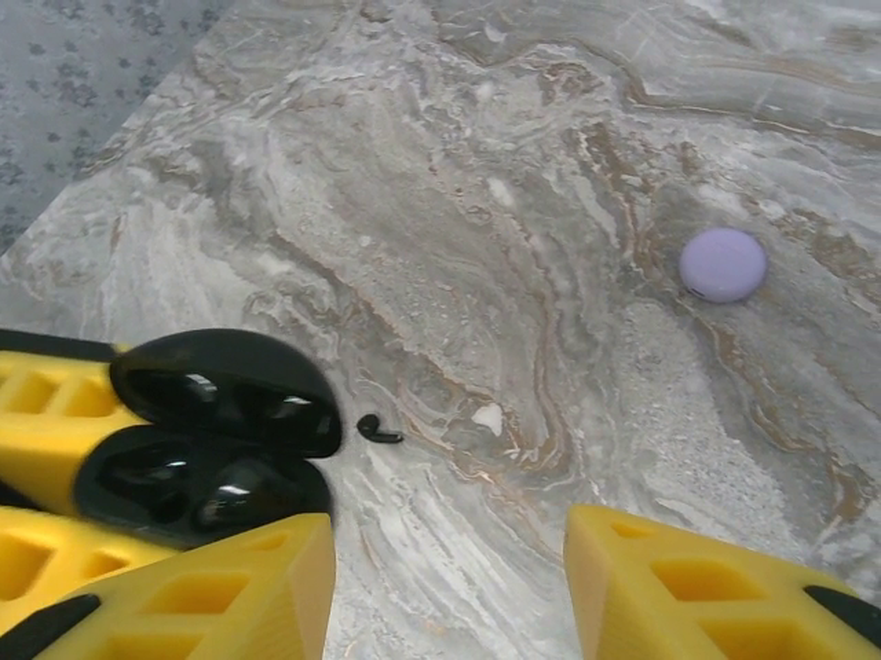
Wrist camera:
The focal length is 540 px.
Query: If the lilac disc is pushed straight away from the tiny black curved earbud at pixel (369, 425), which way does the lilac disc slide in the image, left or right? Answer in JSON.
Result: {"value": "right"}
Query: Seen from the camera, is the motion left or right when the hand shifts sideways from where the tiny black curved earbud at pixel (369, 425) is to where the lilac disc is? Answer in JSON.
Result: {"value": "right"}
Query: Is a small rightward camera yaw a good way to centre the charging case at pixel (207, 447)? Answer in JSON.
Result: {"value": "no"}
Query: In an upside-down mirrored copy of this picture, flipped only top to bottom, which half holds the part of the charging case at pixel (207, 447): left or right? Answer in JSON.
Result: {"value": "left"}
